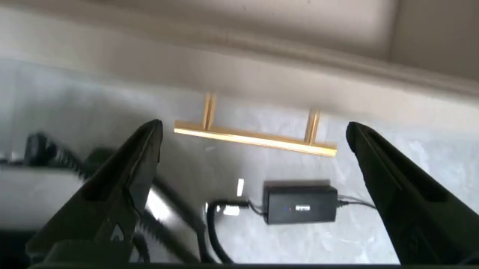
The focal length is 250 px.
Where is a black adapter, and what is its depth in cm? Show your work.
Position in the image: (296, 204)
Edge pixels: (263, 203), (337, 203)
Size in pixels = 337 − 263 = 74 px
Actual size ≈ 21.3 cm
Distance from the camera = focal length × actual size ÷ size in pixels = 250 × 21.3 ÷ 74 = 72.0 cm
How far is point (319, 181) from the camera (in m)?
0.709
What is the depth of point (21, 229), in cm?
38.1
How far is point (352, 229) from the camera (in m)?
0.750
